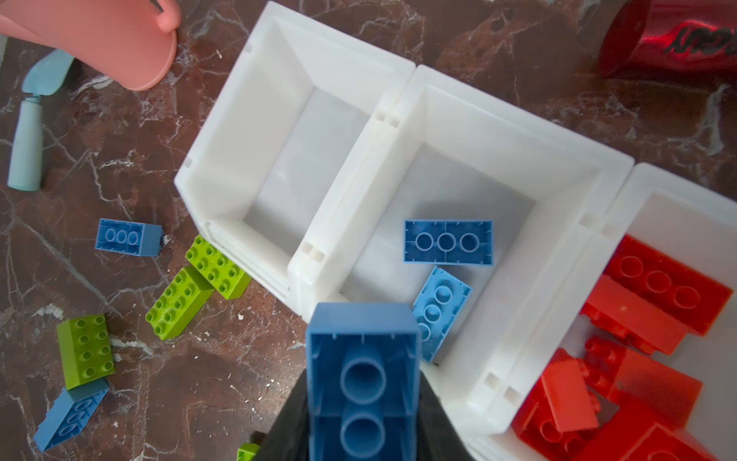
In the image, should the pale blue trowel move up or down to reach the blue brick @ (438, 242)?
down
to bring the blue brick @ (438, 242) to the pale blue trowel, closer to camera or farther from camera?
farther
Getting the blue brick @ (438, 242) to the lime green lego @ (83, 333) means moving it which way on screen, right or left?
left
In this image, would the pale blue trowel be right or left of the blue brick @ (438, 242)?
left
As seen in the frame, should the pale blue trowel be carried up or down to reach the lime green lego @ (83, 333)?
down
